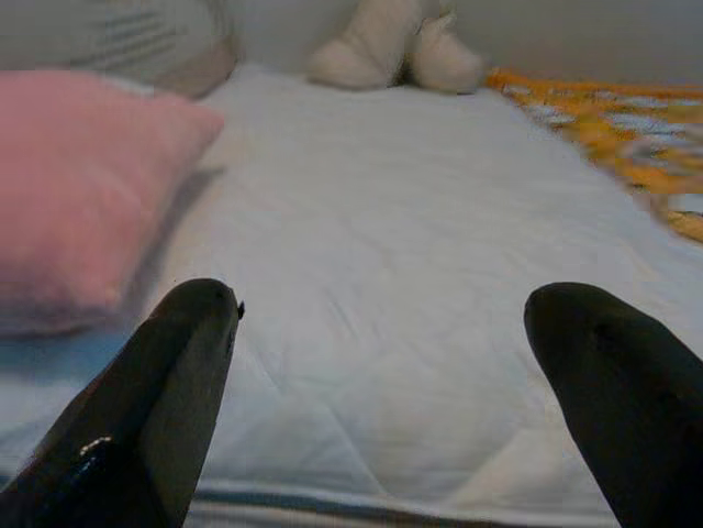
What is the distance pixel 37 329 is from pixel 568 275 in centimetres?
48.3

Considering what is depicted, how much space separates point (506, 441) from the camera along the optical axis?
1.092 ft

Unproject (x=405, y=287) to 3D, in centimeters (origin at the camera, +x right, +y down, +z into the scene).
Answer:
(5.3, 2.6, 43.4)

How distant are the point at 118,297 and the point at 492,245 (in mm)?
394

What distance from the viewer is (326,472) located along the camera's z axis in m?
0.322

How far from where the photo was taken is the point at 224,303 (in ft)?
0.307

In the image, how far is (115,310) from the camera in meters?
0.292

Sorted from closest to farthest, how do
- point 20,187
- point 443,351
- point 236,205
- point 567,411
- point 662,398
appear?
1. point 662,398
2. point 567,411
3. point 20,187
4. point 443,351
5. point 236,205

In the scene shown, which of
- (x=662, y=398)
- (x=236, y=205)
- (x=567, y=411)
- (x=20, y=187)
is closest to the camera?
(x=662, y=398)

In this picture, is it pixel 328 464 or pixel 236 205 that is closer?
pixel 328 464

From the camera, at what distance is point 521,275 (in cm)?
47.1

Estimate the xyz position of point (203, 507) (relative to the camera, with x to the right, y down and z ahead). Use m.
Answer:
(-0.108, 0.181, 0.326)

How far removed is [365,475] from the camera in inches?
12.71

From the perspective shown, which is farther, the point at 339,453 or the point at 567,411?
the point at 339,453

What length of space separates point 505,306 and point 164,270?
0.323m

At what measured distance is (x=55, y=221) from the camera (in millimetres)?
287

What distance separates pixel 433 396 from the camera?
1.129 feet

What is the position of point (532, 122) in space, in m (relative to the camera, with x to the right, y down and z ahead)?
(0.410, -0.314, 1.003)

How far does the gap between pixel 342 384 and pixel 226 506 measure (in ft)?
0.399

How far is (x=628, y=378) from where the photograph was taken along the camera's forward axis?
0.069 meters

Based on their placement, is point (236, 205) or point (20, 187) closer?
point (20, 187)

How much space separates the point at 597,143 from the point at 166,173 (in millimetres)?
823

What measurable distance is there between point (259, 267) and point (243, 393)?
0.135m
